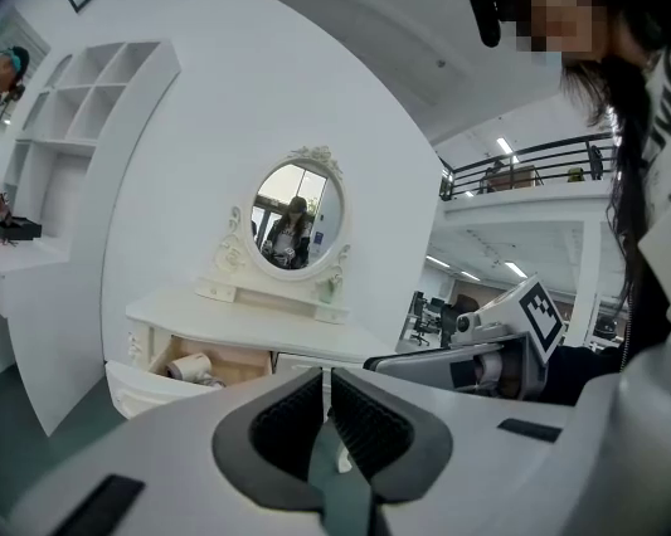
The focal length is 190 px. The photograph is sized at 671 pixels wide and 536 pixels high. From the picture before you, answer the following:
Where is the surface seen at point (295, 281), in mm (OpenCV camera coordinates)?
(-201, 66, 930)

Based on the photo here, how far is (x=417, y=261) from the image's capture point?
126.2cm

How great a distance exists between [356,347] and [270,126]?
3.656 feet

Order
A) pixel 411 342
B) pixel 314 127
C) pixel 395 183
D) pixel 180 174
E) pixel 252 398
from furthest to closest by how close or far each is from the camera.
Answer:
1. pixel 411 342
2. pixel 395 183
3. pixel 314 127
4. pixel 180 174
5. pixel 252 398

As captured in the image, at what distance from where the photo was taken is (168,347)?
0.40 m

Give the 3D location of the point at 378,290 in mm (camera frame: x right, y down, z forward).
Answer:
(263, 135, 1144)

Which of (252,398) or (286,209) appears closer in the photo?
(252,398)

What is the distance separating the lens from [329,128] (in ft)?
2.98

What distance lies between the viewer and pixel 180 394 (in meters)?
0.25

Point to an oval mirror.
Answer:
[295, 214]

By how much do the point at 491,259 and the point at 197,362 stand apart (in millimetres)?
5887

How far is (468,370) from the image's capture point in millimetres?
110

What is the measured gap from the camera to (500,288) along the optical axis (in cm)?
491.9

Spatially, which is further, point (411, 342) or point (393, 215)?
point (411, 342)

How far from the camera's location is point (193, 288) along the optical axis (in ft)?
2.23

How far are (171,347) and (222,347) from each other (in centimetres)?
15.7

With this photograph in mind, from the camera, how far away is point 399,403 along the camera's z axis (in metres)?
0.06

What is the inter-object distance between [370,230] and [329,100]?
2.643 feet
